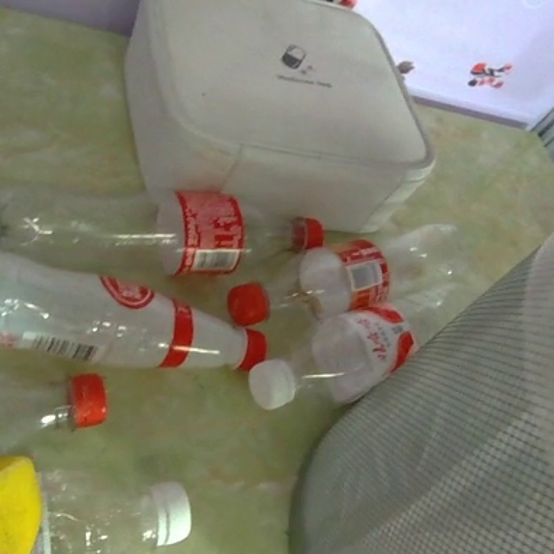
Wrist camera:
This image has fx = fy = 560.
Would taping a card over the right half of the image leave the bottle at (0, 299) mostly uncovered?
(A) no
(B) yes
B

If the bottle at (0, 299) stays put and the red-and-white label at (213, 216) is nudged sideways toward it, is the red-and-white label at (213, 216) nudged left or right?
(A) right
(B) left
B

